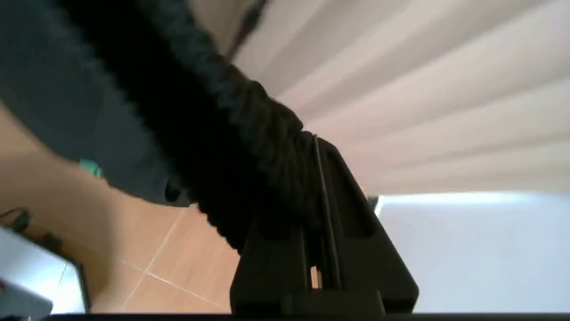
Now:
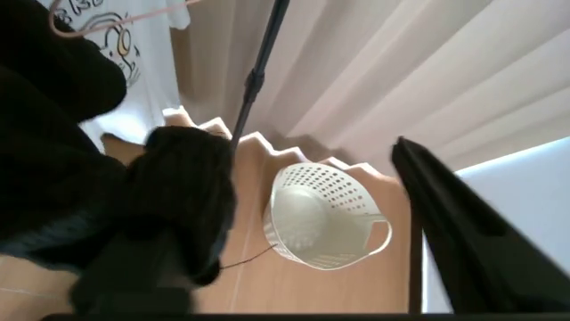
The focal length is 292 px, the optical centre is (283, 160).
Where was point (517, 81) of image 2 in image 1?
[509, 121]
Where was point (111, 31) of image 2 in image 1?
out of view
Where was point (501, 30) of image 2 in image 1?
[514, 61]
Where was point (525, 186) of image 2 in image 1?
[479, 227]
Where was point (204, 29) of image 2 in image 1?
out of view
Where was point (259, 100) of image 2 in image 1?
[258, 59]
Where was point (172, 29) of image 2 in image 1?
out of view
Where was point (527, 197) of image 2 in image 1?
[477, 238]
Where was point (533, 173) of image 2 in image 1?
[490, 217]
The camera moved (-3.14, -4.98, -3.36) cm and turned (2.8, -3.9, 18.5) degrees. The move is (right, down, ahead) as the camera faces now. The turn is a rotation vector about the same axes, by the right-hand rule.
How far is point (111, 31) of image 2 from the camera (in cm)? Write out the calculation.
Match in image 1: out of view, so can't triangulate
Estimated depth: about 58.0 cm
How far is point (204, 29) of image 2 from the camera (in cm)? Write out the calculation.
Match in image 1: out of view, so can't triangulate
Estimated depth: about 79.9 cm
